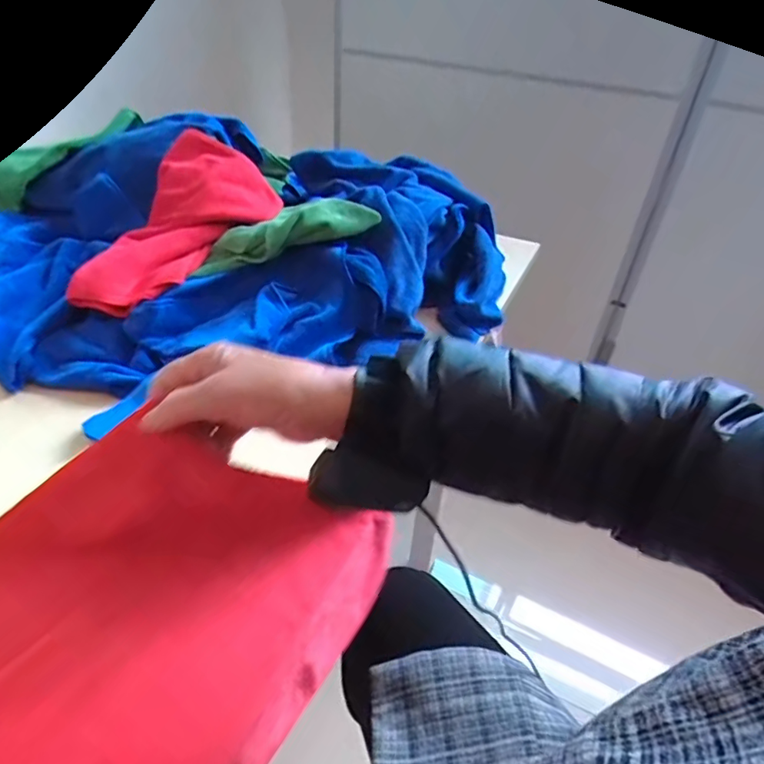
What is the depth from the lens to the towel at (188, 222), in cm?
69.3
